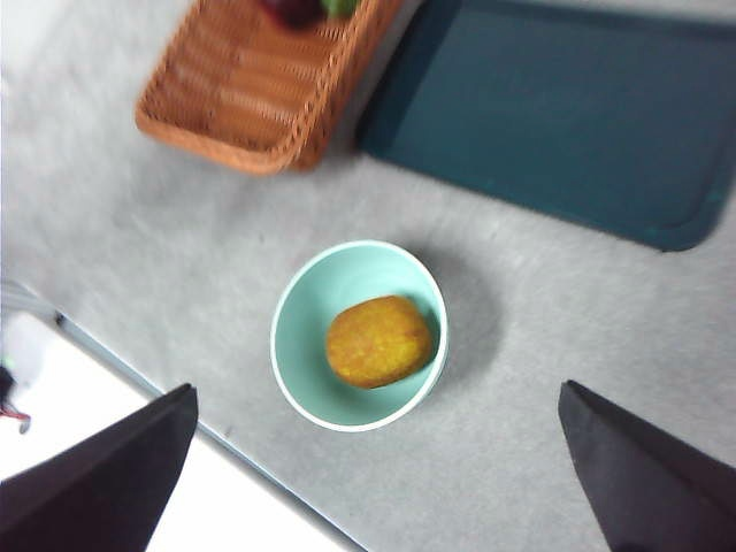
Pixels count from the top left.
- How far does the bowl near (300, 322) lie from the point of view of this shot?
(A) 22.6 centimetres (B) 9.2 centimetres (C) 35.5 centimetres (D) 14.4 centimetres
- (C)
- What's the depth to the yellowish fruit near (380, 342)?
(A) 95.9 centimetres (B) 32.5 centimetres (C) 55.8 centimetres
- (B)
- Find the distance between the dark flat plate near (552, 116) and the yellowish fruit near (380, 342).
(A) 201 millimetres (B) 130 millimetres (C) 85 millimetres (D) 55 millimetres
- (A)
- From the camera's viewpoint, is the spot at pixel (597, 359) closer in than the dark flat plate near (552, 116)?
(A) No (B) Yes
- (B)
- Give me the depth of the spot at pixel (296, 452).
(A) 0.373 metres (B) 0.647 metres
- (A)
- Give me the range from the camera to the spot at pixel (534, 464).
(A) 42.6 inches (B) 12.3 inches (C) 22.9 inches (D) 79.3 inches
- (B)
